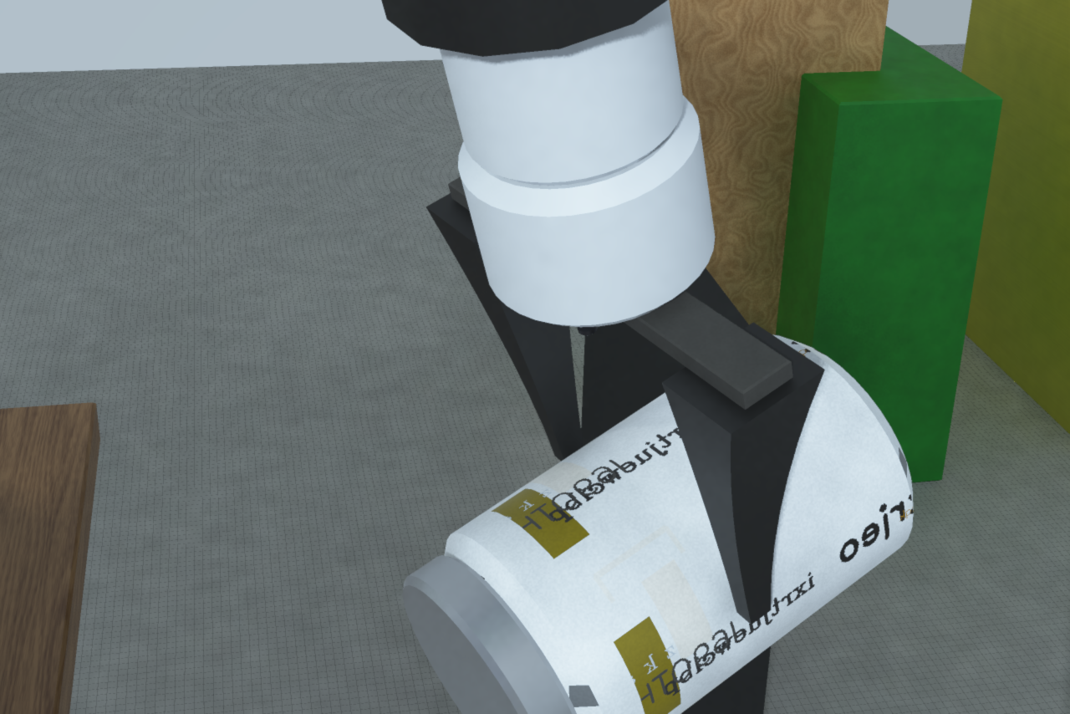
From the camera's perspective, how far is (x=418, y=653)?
2265 mm

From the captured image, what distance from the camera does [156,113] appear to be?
15.086 ft

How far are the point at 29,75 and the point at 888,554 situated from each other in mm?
4864

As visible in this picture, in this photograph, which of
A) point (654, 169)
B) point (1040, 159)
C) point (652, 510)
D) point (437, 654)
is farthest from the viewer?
point (1040, 159)

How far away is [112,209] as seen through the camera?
387.1cm

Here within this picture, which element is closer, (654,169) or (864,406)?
(654,169)

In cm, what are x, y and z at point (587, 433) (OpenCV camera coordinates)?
(7.8, 11.5, 231.2)

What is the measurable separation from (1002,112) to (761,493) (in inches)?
113.17

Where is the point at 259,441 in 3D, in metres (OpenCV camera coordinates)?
(-0.505, 0.155, 2.822)

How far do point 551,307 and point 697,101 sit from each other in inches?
86.62

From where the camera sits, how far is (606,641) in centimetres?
42.4

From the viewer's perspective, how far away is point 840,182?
8.031ft

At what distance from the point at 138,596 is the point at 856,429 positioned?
2.08 m

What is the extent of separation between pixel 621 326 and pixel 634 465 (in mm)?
1612

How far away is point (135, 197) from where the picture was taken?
395.0cm

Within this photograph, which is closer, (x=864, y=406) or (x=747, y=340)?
(x=747, y=340)

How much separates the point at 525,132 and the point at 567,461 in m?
0.15

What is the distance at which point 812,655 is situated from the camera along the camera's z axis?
228.0 cm

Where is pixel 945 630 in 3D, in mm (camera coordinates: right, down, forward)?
(625, 417, 2344)

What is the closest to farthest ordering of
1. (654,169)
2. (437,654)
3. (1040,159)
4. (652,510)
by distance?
(654,169) → (652,510) → (437,654) → (1040,159)

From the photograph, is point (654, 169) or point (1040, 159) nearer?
point (654, 169)

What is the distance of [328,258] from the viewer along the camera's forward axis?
3.61 m

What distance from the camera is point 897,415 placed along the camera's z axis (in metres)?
2.67
